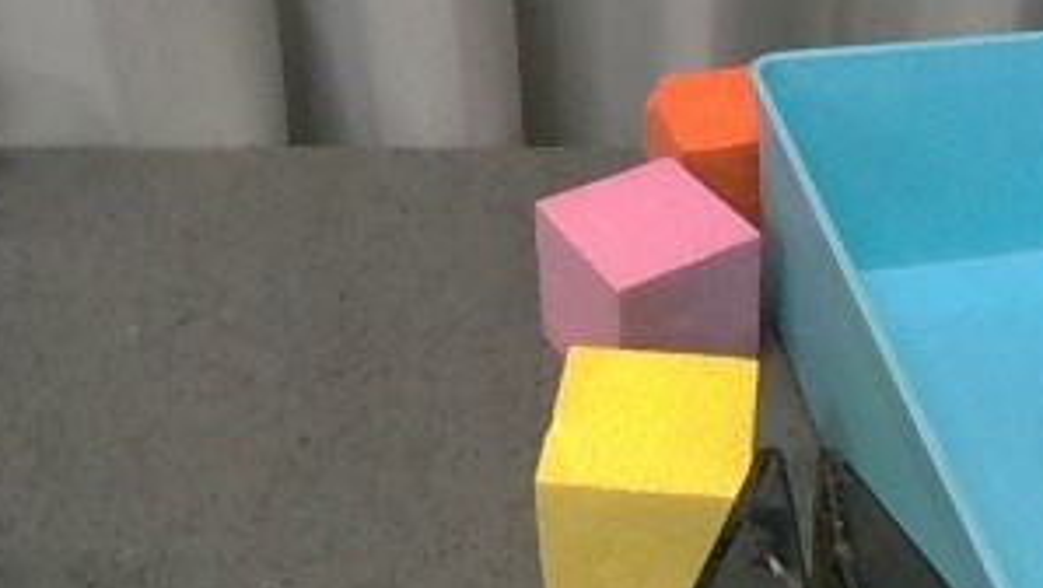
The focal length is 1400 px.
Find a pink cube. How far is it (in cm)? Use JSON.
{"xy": [652, 264], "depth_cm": 46.3}
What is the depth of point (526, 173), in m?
0.63
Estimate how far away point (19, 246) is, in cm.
58.7
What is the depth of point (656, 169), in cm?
51.3
